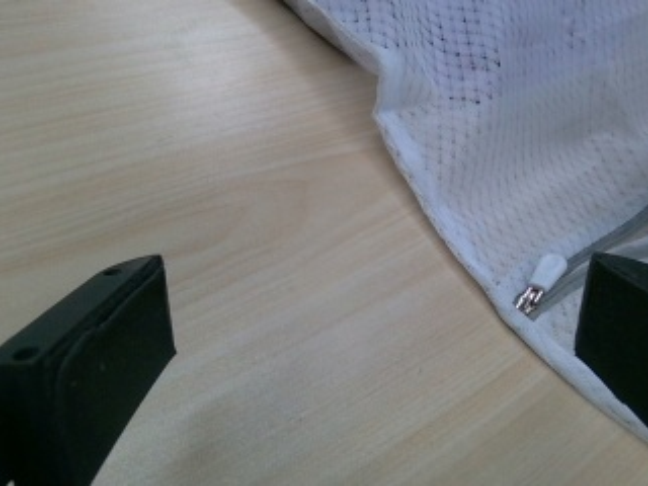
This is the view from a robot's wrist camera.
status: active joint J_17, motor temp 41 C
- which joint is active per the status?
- J_17
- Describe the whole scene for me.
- A white mesh bag with a zipper lies on a light wood-grain surface, filling the upper right of the view. Two dark gripper fingers come in from the lower left and the right edge. The rest of the surface is bare.
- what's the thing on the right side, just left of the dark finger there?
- It's a zipper pull with a white tab and a metal slider.
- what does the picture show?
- A wrist camera view of a white zippered mesh item on a pale wooden surface, with two black gripper fingers at the edges.
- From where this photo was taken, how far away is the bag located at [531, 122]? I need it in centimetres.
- ~22.2 centimetres.
